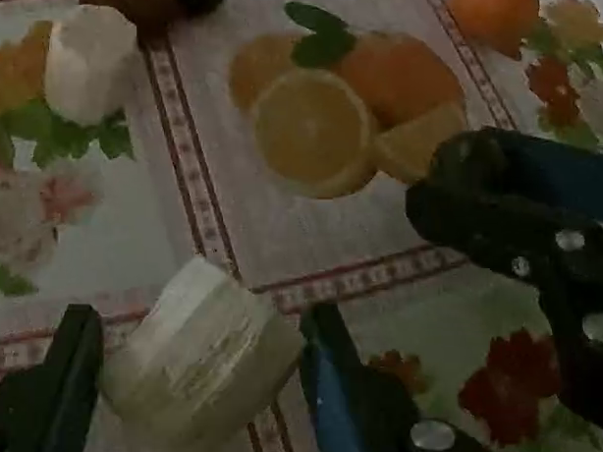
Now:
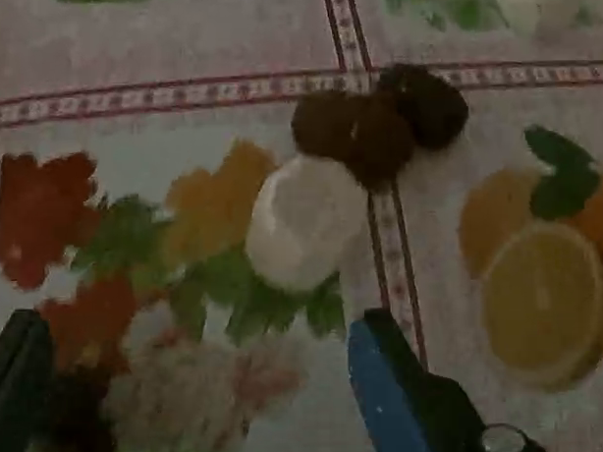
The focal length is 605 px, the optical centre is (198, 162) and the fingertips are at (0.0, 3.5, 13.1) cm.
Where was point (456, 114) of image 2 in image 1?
out of view
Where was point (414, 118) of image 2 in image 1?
out of view
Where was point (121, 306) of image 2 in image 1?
out of view
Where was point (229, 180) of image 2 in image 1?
[30, 49]
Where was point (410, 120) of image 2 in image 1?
out of view
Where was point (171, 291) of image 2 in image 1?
out of view
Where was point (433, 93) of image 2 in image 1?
out of view
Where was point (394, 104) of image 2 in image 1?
out of view
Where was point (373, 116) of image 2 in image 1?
out of view
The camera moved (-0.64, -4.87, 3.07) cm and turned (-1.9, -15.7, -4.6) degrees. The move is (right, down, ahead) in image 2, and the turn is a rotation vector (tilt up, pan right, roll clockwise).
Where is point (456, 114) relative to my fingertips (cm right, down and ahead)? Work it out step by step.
Match in image 1: out of view, so can't triangulate
Depth ≈ 14.9 cm
Right of the camera ≈ 6.8 cm
Down from the camera ≈ -1.3 cm
Offset = (right, down, depth) - fingertips = (6.8, -1.3, 14.9) - (0.0, 3.5, 13.1) = (6.8, -4.8, 1.8) cm
Between the fingers? no
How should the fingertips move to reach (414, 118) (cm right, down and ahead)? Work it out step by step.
Match in image 1: out of view, so can't triangulate
Depth ≈ 14.9 cm
Right of the camera ≈ 5.6 cm
Down from the camera ≈ -1.1 cm
Offset = (right, down, depth) - fingertips = (5.6, -1.1, 14.9) - (0.0, 3.5, 13.1) = (5.6, -4.6, 1.8) cm
Between the fingers? no
